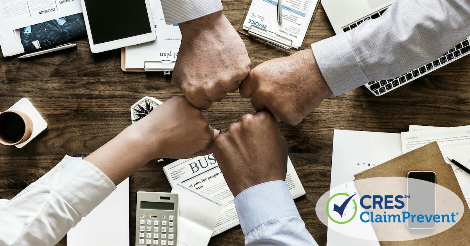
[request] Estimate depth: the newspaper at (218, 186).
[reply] The depth at the newspaper at (218, 186) is 1143 mm.
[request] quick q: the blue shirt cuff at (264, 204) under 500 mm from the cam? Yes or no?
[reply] no
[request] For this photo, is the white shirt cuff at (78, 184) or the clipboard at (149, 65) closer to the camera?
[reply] The white shirt cuff at (78, 184) and the clipboard at (149, 65) differ in depth, and the closer of them is the white shirt cuff.
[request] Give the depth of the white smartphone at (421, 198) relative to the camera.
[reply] From the lens, the white smartphone at (421, 198) is about 1114 mm away.
